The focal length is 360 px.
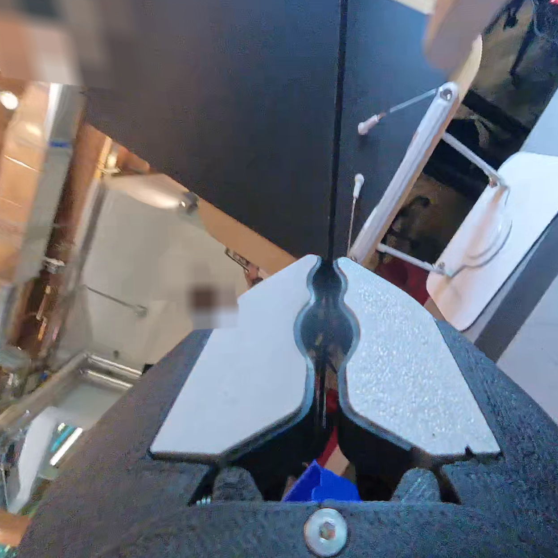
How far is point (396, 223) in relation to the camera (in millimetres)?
3015

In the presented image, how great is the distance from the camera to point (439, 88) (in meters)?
0.335

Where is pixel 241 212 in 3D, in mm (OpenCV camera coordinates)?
(-40, -85, 472)

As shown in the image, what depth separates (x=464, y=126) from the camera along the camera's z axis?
72.89 inches

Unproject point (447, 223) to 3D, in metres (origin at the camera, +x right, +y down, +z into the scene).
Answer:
(1.081, -0.351, 2.127)

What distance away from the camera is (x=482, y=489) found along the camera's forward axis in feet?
0.176

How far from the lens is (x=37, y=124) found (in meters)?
2.864

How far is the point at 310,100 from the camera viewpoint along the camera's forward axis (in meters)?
0.408

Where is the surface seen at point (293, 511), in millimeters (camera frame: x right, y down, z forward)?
(3, 34, 51)

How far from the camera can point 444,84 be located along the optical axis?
330 mm

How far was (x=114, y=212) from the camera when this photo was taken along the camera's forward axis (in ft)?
15.655

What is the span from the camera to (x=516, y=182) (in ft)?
1.387
